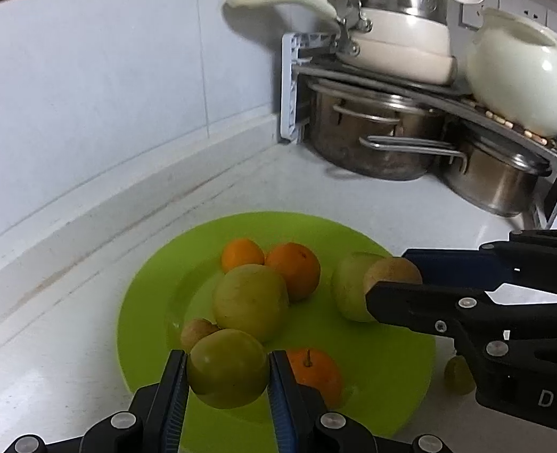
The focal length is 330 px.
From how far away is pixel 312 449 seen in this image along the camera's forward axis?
2.61 inches

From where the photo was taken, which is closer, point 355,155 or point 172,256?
point 172,256

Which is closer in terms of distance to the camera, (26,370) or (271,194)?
(26,370)

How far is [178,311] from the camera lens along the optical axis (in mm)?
219

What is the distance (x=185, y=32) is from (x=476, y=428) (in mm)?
427

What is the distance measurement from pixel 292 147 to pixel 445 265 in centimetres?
37.3

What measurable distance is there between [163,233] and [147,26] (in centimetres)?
20.8

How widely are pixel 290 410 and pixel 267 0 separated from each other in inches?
14.97

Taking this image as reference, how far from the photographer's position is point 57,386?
16.6cm

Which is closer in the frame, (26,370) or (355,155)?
(26,370)

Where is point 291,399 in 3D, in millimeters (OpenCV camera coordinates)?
(5, 48, 84)

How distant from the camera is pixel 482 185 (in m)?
0.379

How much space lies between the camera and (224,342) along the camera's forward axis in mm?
103

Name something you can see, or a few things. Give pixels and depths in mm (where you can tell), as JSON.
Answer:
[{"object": "green apple", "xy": [350, 287], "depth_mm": 207}, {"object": "brown round fruit", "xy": [392, 273], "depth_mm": 150}, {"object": "lime-green plate", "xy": [385, 372], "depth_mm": 187}, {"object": "small brown fruit", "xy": [196, 333]}, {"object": "rack", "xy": [292, 86], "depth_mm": 422}, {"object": "small green fruit", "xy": [228, 367], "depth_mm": 96}]

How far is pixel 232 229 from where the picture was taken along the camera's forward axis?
28.4 cm

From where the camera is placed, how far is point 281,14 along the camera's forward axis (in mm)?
403

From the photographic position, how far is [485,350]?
7.5 cm

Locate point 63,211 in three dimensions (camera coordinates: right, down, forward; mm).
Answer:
(-188, -19, 245)
